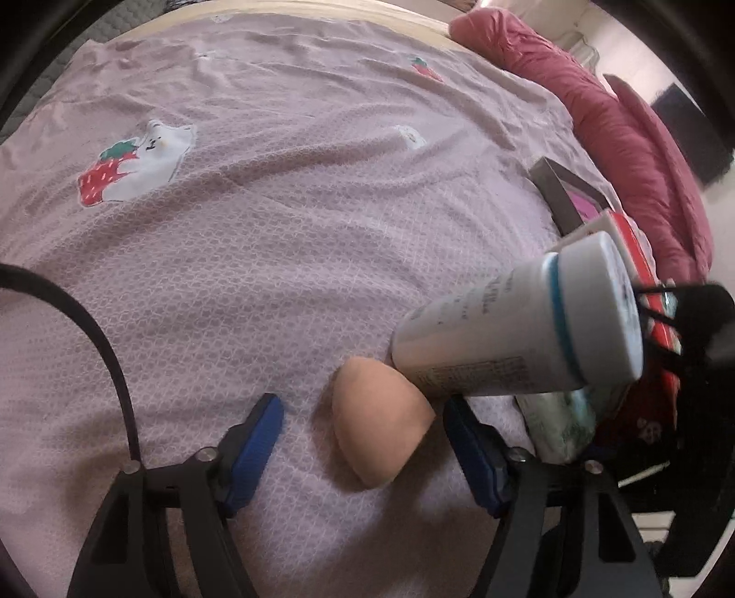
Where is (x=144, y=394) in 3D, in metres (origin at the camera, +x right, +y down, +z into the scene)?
(-0.091, 0.031, 0.088)

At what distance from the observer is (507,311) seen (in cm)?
7.7

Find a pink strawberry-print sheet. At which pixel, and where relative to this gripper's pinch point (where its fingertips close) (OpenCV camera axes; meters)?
[321, 138], offset (-0.029, -0.159, 0.031)

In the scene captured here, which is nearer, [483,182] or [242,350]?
[242,350]

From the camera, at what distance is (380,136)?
7.27 inches

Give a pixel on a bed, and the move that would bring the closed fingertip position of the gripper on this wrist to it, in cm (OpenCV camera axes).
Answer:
(275, 230), offset (-4.3, -7.9, -0.2)

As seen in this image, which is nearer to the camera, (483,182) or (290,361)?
(290,361)

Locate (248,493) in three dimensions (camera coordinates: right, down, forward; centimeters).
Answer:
(-3.7, 5.5, 7.2)

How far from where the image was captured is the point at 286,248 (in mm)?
128

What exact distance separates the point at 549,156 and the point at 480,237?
0.331 meters

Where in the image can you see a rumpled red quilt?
[620, 125]

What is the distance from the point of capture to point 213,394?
3.95 inches

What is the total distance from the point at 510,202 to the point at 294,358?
22.9 cm

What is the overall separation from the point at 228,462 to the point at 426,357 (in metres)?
0.082

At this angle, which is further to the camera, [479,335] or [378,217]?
[378,217]

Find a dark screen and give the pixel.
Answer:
[689, 133]

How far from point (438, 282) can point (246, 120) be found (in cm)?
17.9

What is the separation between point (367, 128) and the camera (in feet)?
0.606

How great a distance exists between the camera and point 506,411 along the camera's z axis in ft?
0.465

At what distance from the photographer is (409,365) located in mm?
120

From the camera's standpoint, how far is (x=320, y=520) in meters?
0.095
